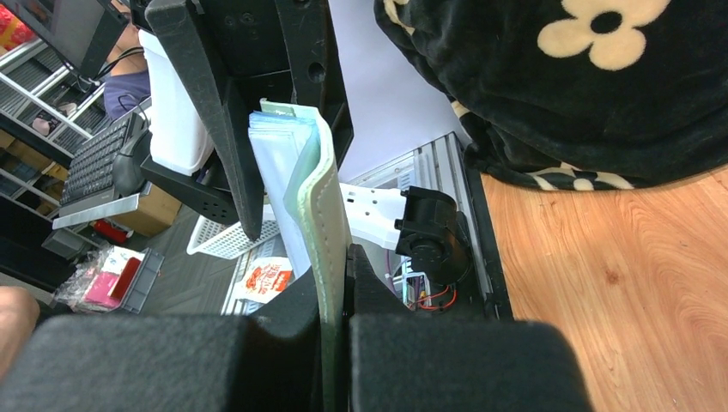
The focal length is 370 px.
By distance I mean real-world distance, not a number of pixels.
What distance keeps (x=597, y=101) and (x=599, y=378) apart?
0.952ft

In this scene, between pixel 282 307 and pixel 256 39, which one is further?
pixel 256 39

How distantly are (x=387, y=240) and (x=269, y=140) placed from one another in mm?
312

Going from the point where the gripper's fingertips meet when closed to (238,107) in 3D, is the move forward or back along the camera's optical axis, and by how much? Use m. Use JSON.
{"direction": "forward", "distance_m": 0.044}

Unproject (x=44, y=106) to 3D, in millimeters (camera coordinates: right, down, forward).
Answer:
(-2891, -886, 3341)

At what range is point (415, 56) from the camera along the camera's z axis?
1.760ft

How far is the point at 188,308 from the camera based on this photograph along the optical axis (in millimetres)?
2601

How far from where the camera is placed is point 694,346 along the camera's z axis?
0.336 meters

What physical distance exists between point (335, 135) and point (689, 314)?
1.261 ft

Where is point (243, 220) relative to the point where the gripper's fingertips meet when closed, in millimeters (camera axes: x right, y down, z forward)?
(-56, -11, 46)

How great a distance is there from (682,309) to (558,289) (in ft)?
0.366

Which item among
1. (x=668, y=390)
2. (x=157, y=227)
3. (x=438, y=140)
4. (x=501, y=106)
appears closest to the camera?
(x=668, y=390)

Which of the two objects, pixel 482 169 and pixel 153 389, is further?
pixel 482 169

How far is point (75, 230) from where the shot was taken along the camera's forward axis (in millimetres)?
3948

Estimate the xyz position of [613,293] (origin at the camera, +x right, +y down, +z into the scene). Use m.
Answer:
(0.276, 0.098, 0.400)

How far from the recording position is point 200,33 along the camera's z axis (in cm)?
17.3

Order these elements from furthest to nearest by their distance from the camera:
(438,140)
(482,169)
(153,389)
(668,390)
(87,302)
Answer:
(87,302) → (438,140) → (482,169) → (668,390) → (153,389)

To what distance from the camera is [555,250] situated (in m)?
0.468

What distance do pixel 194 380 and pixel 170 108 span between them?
0.384m

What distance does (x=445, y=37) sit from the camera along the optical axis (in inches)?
17.07

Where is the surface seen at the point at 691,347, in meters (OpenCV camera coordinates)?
(0.304, 0.132, 0.337)

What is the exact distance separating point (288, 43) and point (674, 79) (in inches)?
16.23

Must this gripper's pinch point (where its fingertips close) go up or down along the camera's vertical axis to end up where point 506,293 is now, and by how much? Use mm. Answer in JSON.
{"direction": "down", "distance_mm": 97}

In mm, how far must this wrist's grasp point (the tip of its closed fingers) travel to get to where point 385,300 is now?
63

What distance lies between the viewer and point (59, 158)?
11.936 ft

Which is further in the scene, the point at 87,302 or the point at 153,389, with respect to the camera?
the point at 87,302

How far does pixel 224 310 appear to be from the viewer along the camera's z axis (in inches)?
32.22
